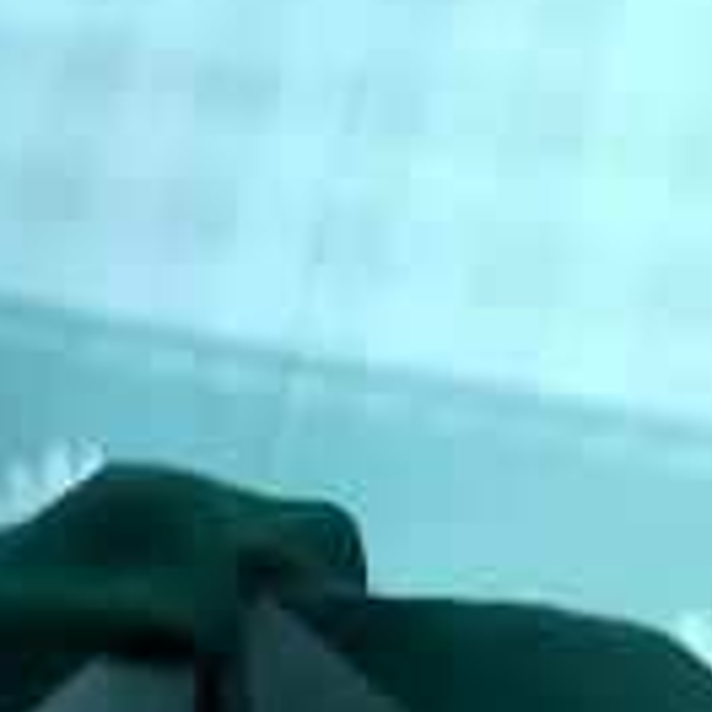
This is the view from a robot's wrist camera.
Q1. So how far away from us is the spot at pixel [552, 245] in this picture?
Options: 23.5 inches | 40.4 inches
A1. 23.5 inches

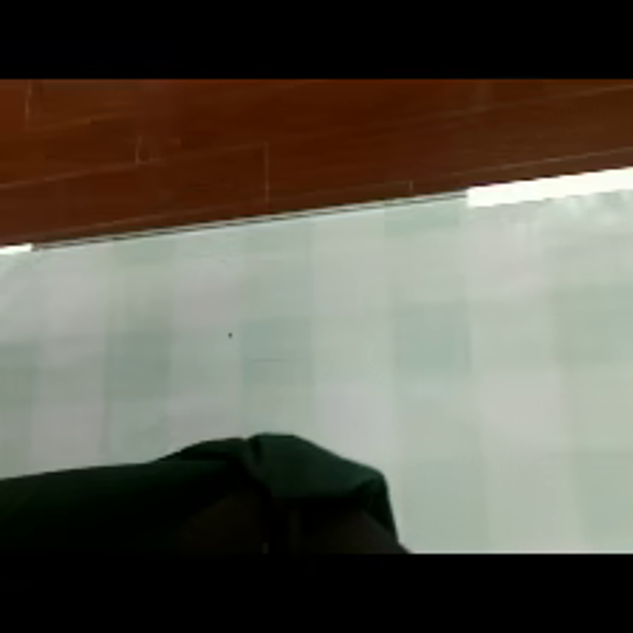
Q2. So how far away from us is the spot at pixel [83, 326] in this picture?
Options: 31.3 inches | 14.4 inches
A2. 14.4 inches

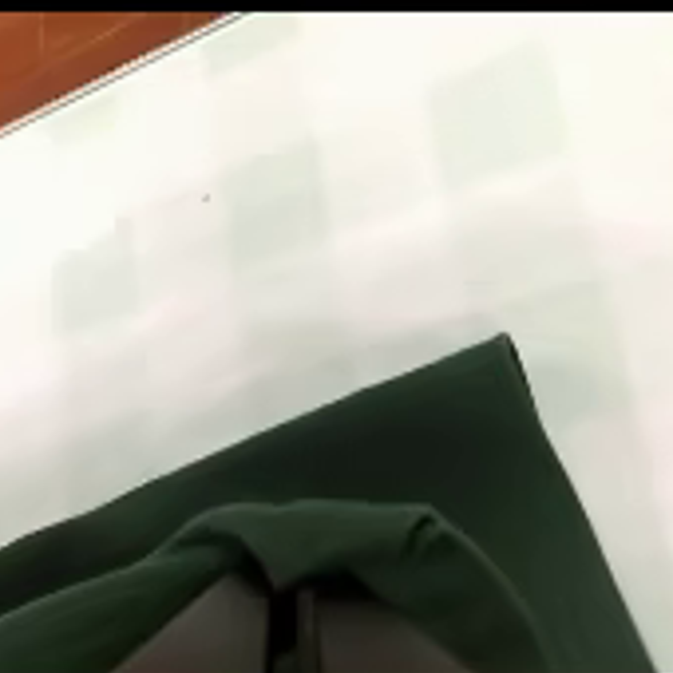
Q3. So how far away from us is the spot at pixel [552, 544] in this picture?
Options: 9.5 inches | 20.6 inches
A3. 9.5 inches

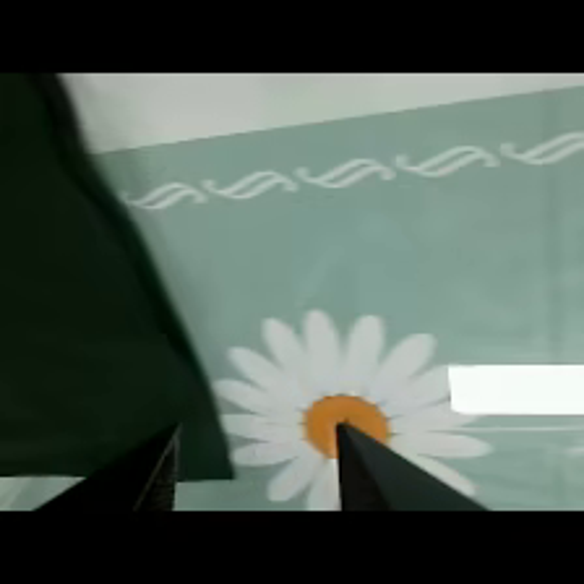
Q4. So how far away from us is the spot at pixel [50, 431] in this picture?
Options: 8.4 inches | 16.9 inches | 11.9 inches
A4. 11.9 inches

